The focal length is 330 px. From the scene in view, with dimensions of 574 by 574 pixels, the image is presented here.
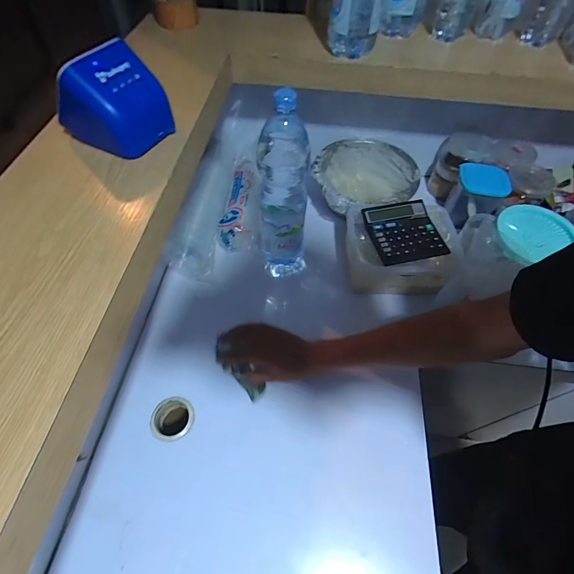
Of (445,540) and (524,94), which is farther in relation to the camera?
(445,540)

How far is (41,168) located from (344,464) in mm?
596

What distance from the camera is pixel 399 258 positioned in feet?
1.950

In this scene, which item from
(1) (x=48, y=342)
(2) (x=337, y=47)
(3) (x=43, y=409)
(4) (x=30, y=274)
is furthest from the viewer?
(2) (x=337, y=47)

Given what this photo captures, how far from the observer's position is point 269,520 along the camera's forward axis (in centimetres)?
49.5

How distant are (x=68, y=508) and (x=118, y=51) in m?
0.590

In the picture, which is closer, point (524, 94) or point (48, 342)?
point (48, 342)

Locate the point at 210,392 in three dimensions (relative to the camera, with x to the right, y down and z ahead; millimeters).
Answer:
(-128, 176, 562)

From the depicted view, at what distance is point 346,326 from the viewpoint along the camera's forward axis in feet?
2.269

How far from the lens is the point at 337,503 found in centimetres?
51.1

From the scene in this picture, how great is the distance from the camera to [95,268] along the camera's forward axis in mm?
333

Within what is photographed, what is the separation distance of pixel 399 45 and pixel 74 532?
932 mm

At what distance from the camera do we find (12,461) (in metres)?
0.241

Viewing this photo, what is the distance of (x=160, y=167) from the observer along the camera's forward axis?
41.8cm

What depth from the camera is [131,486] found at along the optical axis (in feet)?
1.593

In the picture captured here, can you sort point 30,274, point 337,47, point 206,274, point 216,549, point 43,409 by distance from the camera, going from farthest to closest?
point 206,274
point 337,47
point 216,549
point 30,274
point 43,409

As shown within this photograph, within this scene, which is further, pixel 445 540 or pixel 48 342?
pixel 445 540

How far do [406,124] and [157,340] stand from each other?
2.259ft

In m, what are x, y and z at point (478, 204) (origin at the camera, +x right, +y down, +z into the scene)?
(0.434, -0.187, 0.758)

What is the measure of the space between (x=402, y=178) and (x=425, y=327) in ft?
1.318

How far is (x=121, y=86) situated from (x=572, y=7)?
78.2cm

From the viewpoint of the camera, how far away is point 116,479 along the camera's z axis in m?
0.489

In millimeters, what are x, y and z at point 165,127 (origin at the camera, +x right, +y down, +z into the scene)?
(-159, -208, 438)
